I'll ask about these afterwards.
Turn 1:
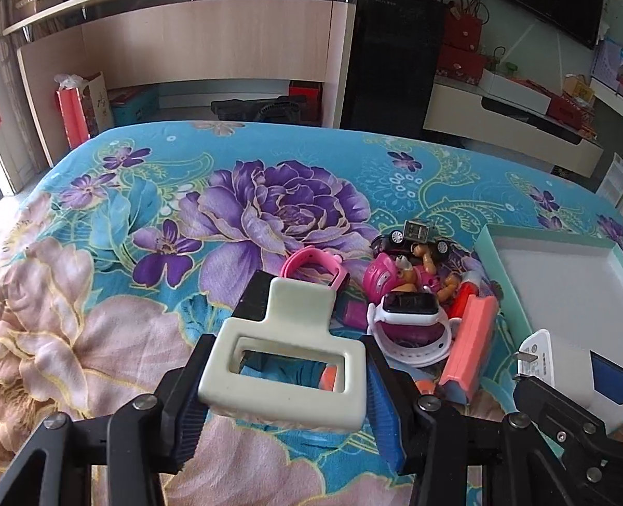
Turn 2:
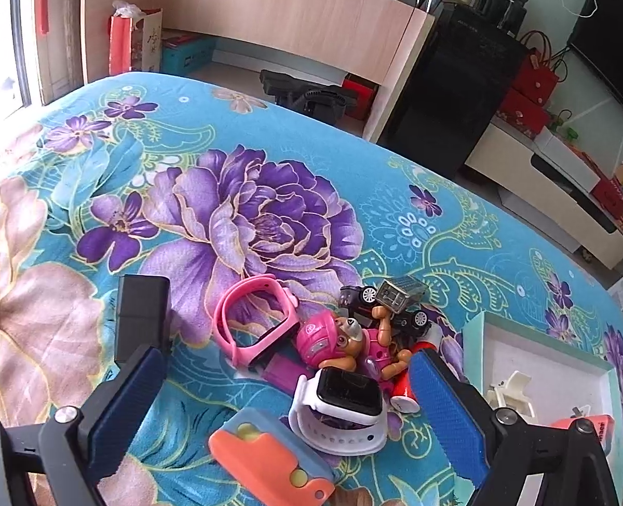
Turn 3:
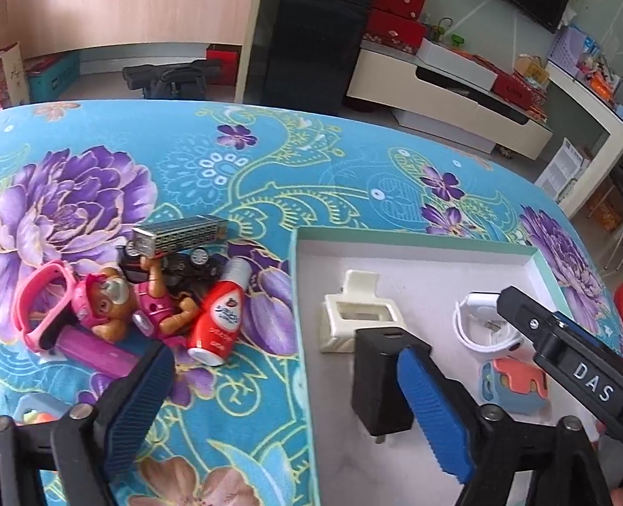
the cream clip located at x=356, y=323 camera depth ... 189 millimetres.
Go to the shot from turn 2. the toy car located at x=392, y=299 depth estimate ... 200 millimetres.
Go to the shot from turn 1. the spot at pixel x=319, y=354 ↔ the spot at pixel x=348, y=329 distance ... 125 millimetres.
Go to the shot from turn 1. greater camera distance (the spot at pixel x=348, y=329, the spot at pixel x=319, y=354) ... The spot at pixel x=348, y=329.
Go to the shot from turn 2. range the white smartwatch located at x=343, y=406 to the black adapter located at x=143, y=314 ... 113 millimetres.
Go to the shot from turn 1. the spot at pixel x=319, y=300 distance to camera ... 116 millimetres.
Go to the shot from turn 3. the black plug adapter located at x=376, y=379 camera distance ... 146 millimetres.
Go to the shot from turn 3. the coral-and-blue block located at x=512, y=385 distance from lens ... 194 millimetres.
